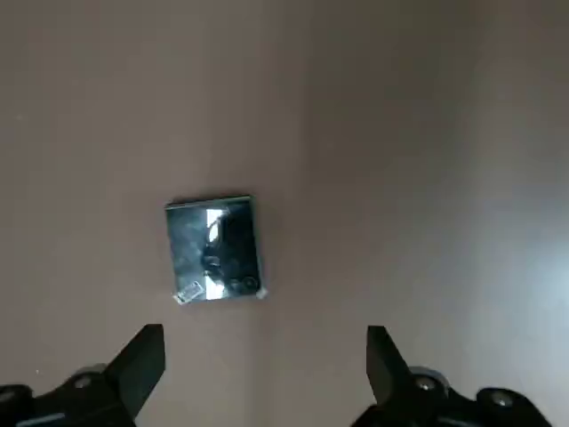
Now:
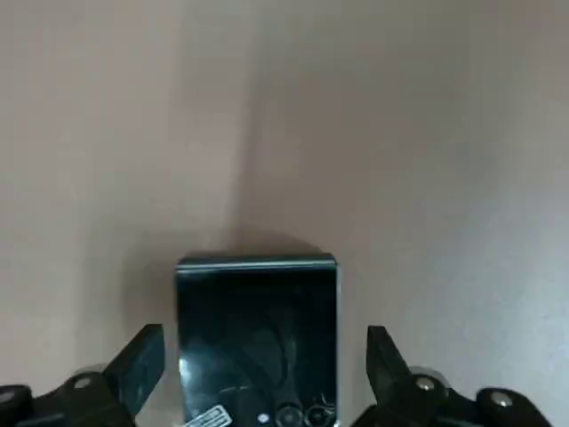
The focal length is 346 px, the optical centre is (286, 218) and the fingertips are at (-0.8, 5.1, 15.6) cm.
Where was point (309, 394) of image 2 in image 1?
[243, 271]
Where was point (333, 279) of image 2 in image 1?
[249, 206]
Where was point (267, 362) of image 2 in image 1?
[219, 256]
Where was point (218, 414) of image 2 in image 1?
[195, 286]
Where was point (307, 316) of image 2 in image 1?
[238, 228]
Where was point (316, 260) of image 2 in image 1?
[240, 196]
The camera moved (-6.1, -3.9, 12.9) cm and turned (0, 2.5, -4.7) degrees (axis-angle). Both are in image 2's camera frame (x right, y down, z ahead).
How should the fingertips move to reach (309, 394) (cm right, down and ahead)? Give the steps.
Match in image 1: (243, 271)
Lens distortion: small
Corrected for the turn = (243, 271) rotated by (0, -2.5, 4.7) degrees = (223, 267)
Shift in y = 267 - 394 = -127 px
Pixels from centre = 267 - 218 = 49 px
Depth = (focal length × move down - pixels from centre × move ahead) / shift = (346 × (-3.9) - 49 × 12.9) / (-127) = (-1349.4 - 632.1) / (-127) = -1981.5 / (-127) = 15.6 cm
Right of the camera = (x - centre x) × depth / focal length = (309 - 286) × 15.6 / 346 = 1.0 cm
Down from the camera = (y - centre y) × depth / focal length = (394 - 218) × 15.6 / 346 = 7.9 cm
Offset = (right, down, depth) - fingertips = (1.0, 7.9, 15.6) - (-0.8, 5.1, 15.6) = (1.8, 2.8, 0.0) cm
Is that point where the fingertips would close? no
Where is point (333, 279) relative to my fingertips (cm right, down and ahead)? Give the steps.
Match in image 1: (249, 206)
Lens distortion: small
Corrected for the turn = (249, 206) rotated by (0, -2.5, 4.7) degrees = (235, 202)
Shift in x = 235 - 333 = -98 px
Pixels from centre = 235 - 286 = -51 px
Depth = (focal length × move right - pixels from centre × move ahead) / shift = (346 × (-6.1) - (-51) × 12.9) / (-98) = (-2110.6 - (-657.9)) / (-98) = -1452.7 / (-98) = 14.8 cm
Right of the camera = (x - centre x) × depth / focal length = (333 - 286) × 14.8 / 346 = 2.0 cm
Down from the camera = (y - centre y) × depth / focal length = (279 - 218) × 14.8 / 346 = 2.6 cm
Offset = (right, down, depth) - fingertips = (2.0, 2.6, 14.8) - (-0.8, 5.1, 15.6) = (2.8, -2.5, -0.8) cm
Is that point where the fingertips would close? no
